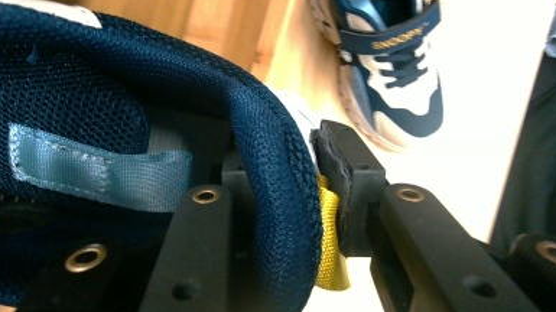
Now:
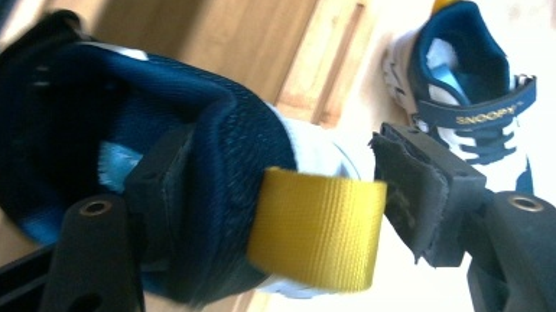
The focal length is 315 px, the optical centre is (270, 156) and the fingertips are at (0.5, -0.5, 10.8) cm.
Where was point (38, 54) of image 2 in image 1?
out of view
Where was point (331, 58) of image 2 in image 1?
out of view
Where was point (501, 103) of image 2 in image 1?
[410, 25]
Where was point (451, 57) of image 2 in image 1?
out of view
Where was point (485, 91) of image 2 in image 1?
[398, 15]
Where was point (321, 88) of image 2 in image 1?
[227, 18]
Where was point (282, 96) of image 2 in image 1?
[189, 29]
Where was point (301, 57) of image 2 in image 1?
out of view
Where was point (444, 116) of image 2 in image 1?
[362, 43]
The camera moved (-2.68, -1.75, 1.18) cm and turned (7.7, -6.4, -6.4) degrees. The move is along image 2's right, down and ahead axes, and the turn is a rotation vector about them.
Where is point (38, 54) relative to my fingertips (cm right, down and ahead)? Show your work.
In image 1: out of view, so can't triangulate
Estimated depth ~ 12.0 cm
Right of the camera ~ -9.0 cm
Down from the camera ~ -3.9 cm
From the fingertips = (right, down, depth) - fingertips = (-9.0, -3.9, 12.0) - (0.5, -0.5, 10.8) = (-9.5, -3.4, 1.2) cm
Would closing now pinch that exact spot? no
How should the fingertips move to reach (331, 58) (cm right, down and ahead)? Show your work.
In image 1: out of view, so can't triangulate
Estimated depth ~ 18.2 cm
Right of the camera = (x - centre x) * depth / focal length = (331 - 270) * 18.2 / 315 = 3.5 cm
Down from the camera = (y - centre y) * depth / focal length = (58 - 156) * 18.2 / 315 = -5.7 cm
From the fingertips = (right, down, depth) - fingertips = (3.5, -5.7, 18.2) - (0.5, -0.5, 10.8) = (3.0, -5.2, 7.4) cm
Would closing now pinch that exact spot? no
